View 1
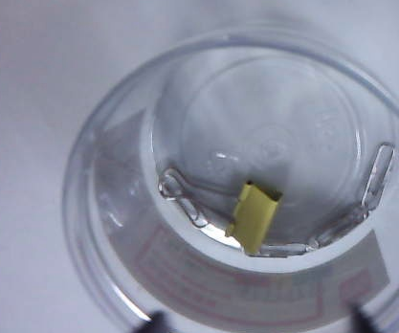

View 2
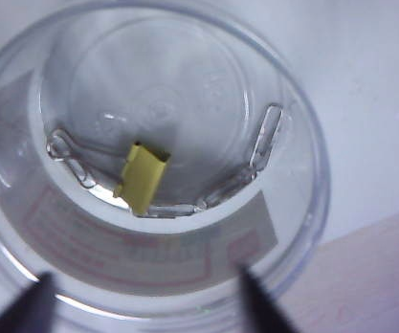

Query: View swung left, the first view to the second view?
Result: no
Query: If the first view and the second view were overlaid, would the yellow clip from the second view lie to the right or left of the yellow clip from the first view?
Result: left
